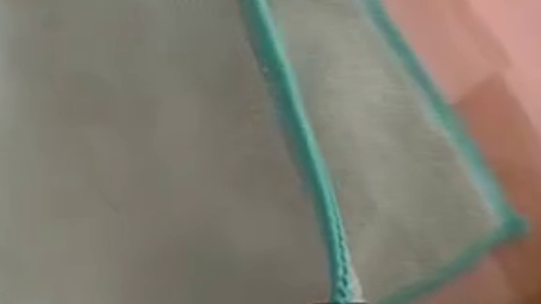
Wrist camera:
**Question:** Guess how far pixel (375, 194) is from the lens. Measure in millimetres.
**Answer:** 215 mm

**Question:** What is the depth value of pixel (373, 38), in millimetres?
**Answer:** 222 mm

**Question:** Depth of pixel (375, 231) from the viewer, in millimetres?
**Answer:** 214 mm

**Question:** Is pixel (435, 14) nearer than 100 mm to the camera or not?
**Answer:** no

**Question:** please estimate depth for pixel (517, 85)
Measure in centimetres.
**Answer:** 21.8 cm

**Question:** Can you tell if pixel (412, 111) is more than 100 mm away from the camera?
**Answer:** yes

